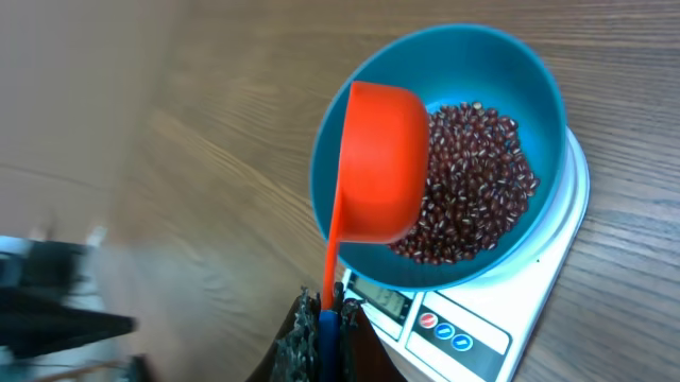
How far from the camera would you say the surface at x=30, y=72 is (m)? 0.668
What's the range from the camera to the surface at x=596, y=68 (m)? 0.249
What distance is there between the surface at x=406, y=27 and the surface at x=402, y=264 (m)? 0.269
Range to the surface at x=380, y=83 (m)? 0.264
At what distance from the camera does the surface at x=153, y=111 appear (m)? 0.805
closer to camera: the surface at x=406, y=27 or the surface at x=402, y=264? surface at x=402, y=264
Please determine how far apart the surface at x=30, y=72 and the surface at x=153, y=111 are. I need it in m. 0.222
